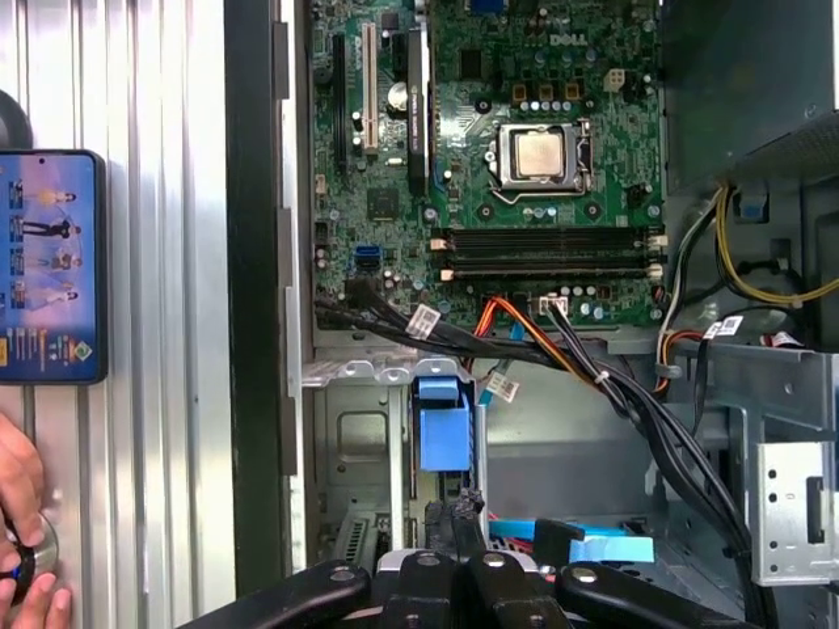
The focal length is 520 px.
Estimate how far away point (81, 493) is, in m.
0.376
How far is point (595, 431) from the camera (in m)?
0.380
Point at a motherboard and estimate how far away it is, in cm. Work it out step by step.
Position in the image: (488, 140)
Endpoints: (315, 163), (660, 163)
Size in pixels = 660 - 315 = 345 px
Actual size ≈ 24.2 cm
Depth = focal length · actual size / size in pixels = 520 · 24.2 / 345 = 36.5 cm
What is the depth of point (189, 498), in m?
0.377
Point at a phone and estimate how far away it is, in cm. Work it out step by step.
Position in the image: (54, 245)
Endpoints: (54, 151), (54, 383)
Size in pixels = 383 - 151 = 232 px
Actual size ≈ 16.4 cm
Depth = focal length · actual size / size in pixels = 520 · 16.4 / 232 = 36.8 cm
